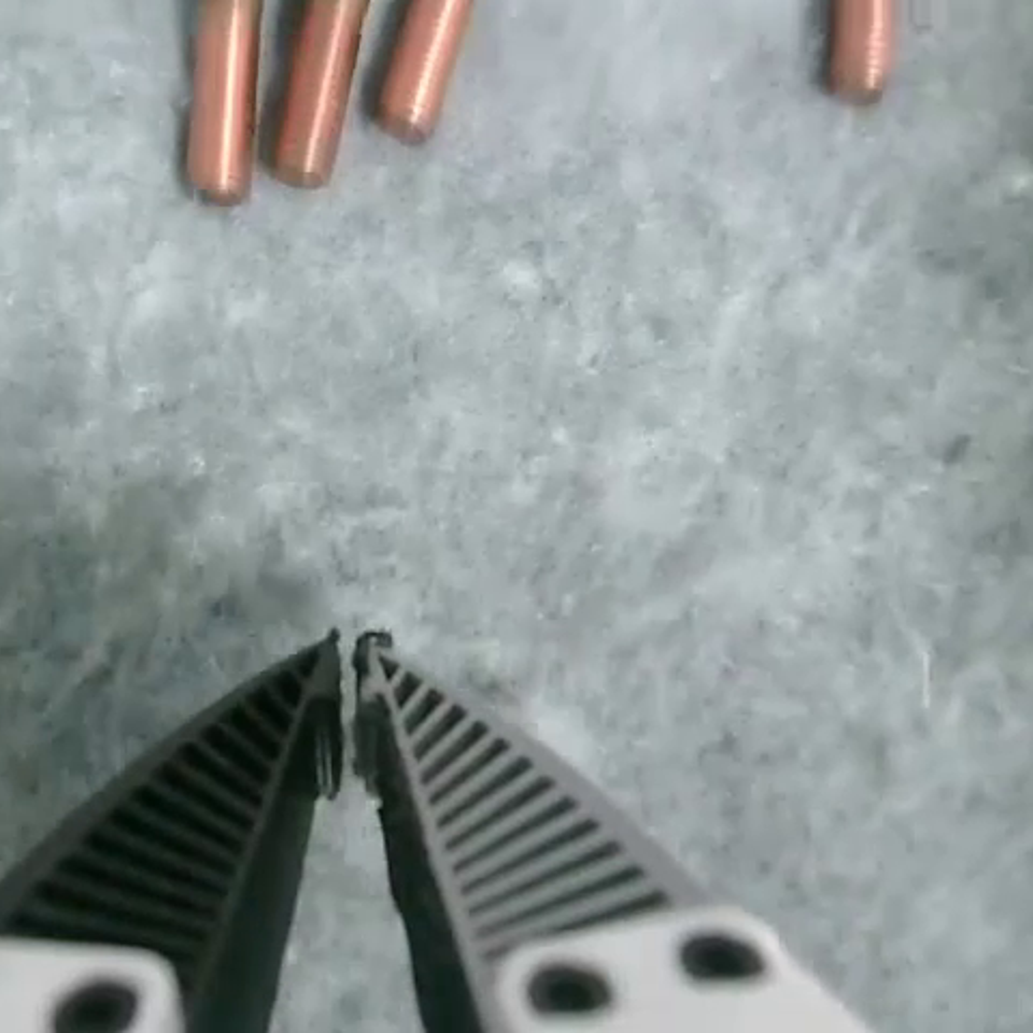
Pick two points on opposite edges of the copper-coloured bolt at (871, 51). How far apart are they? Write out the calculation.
True size ≈ 1.0 cm
Endpoints: (831, 51), (894, 51)
Apparent size = 894 - 831 = 63 px
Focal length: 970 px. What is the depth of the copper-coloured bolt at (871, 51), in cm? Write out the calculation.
Depth = focal length · true size / apparent size = 970 · 1.0 / 63 = 15.4 cm
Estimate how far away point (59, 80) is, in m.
0.145
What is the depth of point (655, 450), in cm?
14.5
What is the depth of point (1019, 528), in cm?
14.8
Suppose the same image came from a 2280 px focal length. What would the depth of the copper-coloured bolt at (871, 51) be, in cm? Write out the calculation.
Depth = focal length · true size / apparent size = 2280 · 1.0 / 63 = 36.2 cm
